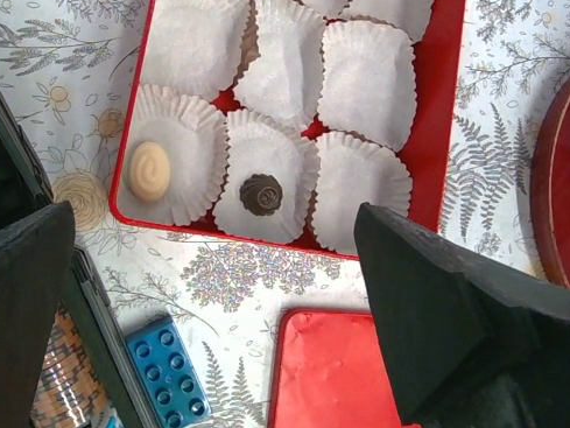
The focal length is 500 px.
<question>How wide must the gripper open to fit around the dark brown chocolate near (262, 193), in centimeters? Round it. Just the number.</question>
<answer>3</answer>
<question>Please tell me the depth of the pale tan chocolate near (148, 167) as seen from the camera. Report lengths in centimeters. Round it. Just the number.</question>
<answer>32</answer>
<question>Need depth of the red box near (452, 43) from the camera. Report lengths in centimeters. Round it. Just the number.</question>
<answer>33</answer>
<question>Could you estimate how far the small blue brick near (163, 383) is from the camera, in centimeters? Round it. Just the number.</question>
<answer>31</answer>
